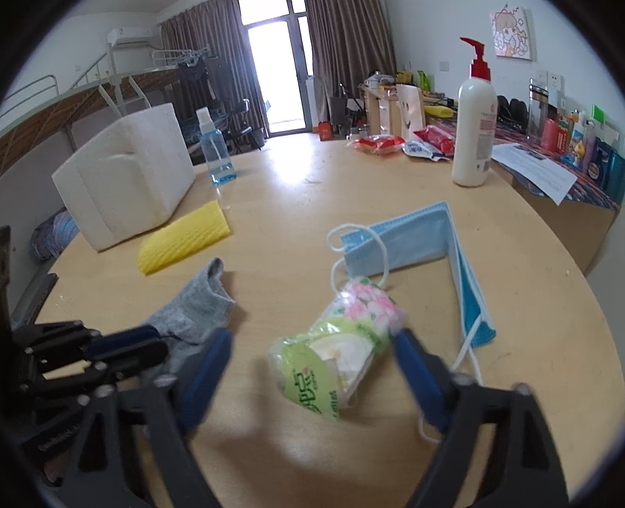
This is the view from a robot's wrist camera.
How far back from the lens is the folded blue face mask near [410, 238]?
156 mm

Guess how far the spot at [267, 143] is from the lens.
3085 mm

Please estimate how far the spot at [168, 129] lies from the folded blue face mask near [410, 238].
374 mm

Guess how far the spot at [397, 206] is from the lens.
233 mm

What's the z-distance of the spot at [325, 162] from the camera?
341 mm

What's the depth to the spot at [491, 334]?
106 mm

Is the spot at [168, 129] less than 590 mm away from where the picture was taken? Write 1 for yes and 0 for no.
1

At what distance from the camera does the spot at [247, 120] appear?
2964 mm

